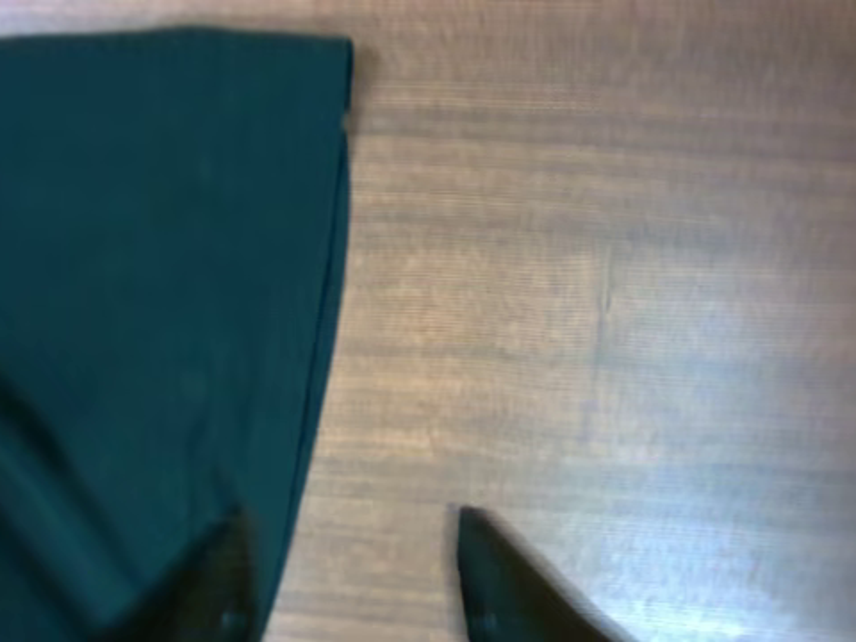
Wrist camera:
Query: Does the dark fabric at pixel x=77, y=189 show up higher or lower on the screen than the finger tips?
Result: higher
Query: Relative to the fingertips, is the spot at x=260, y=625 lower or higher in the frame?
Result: lower
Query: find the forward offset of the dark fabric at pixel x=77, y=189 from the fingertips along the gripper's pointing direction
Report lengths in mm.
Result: 196
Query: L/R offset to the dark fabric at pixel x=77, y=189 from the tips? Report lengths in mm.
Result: 136 to the left
